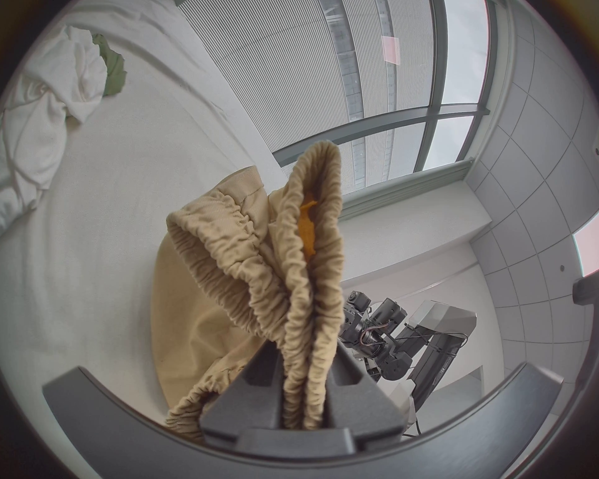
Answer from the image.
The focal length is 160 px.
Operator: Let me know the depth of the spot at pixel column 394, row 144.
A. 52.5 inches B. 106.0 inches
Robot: A
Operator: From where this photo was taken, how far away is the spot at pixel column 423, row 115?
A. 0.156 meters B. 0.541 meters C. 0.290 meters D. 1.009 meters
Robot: D
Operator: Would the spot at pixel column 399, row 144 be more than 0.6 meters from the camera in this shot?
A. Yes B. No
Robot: A
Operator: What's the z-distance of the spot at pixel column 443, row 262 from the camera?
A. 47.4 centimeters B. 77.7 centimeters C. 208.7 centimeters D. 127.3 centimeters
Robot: C
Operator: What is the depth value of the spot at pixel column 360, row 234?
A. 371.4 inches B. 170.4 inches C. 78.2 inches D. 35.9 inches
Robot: C
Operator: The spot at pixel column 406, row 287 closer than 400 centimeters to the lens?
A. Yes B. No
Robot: A
